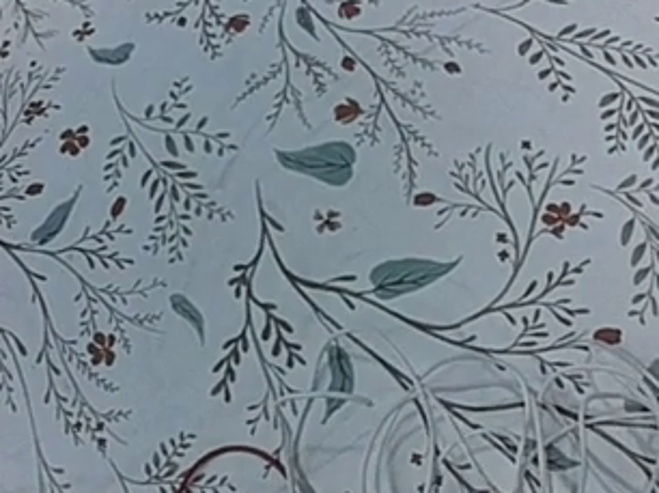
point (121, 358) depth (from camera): 10.9 in
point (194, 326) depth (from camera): 10.8 in
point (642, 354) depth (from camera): 9.2 in
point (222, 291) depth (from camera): 10.9 in
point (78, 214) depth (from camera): 12.1 in
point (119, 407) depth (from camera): 10.6 in
